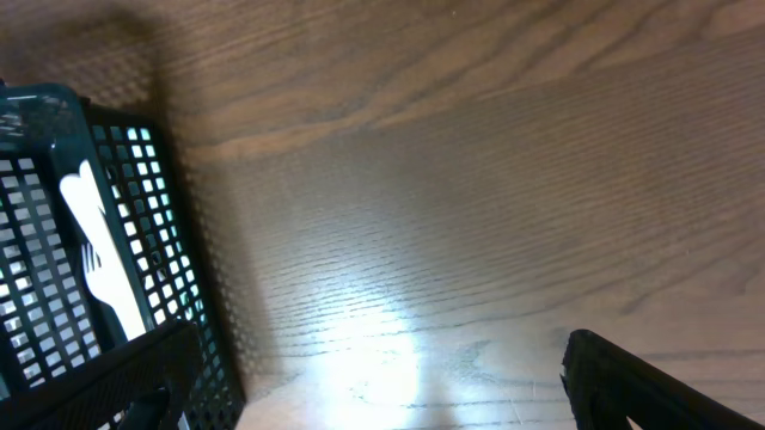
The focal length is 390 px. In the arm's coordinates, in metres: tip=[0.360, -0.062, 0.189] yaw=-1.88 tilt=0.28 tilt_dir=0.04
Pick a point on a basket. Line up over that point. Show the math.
Basket: at (60, 130)
Going straight down, the gripper lands at: (406, 215)
Error right in the image ≈ -0.260 m
Error up in the image ≈ 0.063 m
Image right, in the arm's axes = (cos(yaw), sin(yaw)) = (cos(-1.88), sin(-1.88)) = (-0.304, -0.953)
Image up, in the arm's axes = (-sin(yaw), cos(yaw)) = (0.953, -0.304)
Move = error right × image right + error up × image up = -0.260 × (-0.304, -0.953) + 0.063 × (0.953, -0.304) = (0.139, 0.229) m
New position = tip + move = (0.360, -0.062) + (0.139, 0.229) = (0.499, 0.167) m
Length of the move = √(0.139² + 0.229²) = 0.268 m
Lined up already (within 0.02 m)? 0.268 ≥ 0.02, so no
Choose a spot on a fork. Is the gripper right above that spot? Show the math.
Fork: at (110, 288)
Going straight down, the gripper lands at: (406, 215)
Error right in the image ≈ -0.247 m
Error up in the image ≈ -0.066 m
Image right, in the arm's axes = (cos(yaw), sin(yaw)) = (cos(-1.88), sin(-1.88)) = (-0.304, -0.953)
Image up, in the arm's axes = (-sin(yaw), cos(yaw)) = (0.953, -0.304)
Move = error right × image right + error up × image up = -0.247 × (-0.304, -0.953) + (-0.066) × (0.953, -0.304) = (0.012, 0.255) m
New position = tip + move = (0.360, -0.062) + (0.012, 0.255) = (0.372, 0.193) m
Length of the move = √(0.012² + 0.255²) = 0.255 m
Lined up (within 0.02 m)? 0.255 ≥ 0.02, so no
